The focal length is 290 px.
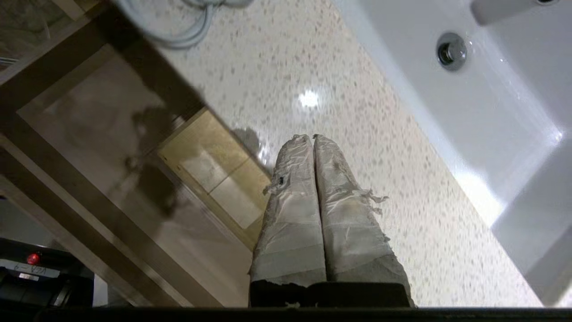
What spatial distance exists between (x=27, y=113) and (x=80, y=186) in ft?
0.596

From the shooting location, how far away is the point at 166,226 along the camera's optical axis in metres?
0.693

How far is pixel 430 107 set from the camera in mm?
415

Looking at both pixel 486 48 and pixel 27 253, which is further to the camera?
pixel 27 253

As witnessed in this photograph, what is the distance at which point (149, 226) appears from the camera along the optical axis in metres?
0.685

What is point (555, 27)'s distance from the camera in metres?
0.362

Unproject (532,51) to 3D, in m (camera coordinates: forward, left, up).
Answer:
(0.395, -0.334, 0.152)

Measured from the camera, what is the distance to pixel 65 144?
2.042ft

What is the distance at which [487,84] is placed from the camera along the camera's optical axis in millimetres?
433

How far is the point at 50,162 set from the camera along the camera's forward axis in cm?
58.6

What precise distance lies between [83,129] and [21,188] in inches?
6.95

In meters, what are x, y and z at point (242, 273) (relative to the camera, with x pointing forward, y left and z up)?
(0.764, 0.122, -0.293)

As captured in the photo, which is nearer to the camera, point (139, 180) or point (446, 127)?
point (446, 127)

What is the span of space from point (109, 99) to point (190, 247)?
1.274 feet

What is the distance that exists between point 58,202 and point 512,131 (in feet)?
2.580

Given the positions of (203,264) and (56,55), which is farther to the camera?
(203,264)

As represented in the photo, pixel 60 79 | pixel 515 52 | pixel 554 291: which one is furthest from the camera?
pixel 60 79

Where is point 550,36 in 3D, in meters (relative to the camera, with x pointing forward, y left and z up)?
(0.371, -0.335, 0.161)

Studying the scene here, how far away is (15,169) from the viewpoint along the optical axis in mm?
508

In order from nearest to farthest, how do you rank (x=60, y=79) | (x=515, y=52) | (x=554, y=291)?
(x=554, y=291)
(x=515, y=52)
(x=60, y=79)

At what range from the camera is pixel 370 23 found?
388mm

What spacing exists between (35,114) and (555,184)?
932 mm

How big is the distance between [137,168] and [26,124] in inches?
9.10
